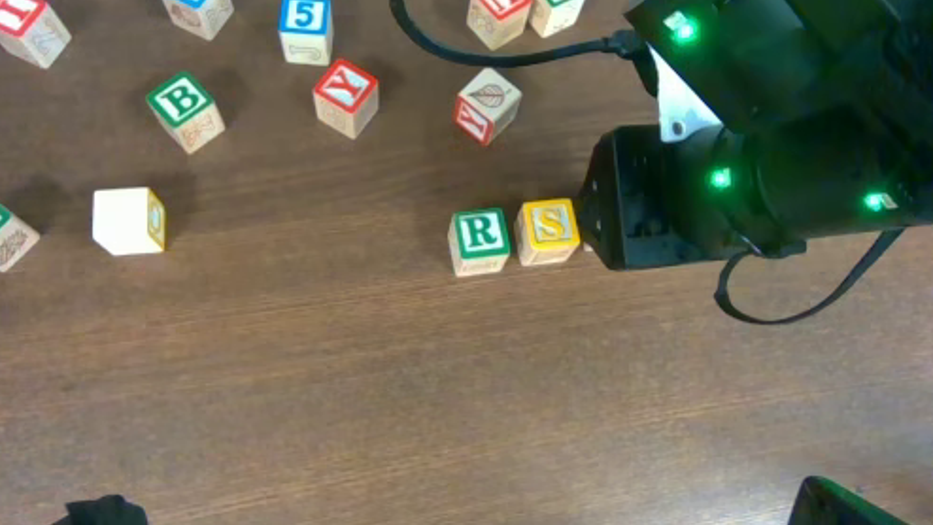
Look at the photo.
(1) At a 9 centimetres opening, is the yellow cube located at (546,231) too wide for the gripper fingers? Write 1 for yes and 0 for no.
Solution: 0
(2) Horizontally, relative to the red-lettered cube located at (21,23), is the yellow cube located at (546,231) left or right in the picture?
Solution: Right
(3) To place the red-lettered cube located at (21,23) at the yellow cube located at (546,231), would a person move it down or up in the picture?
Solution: Down
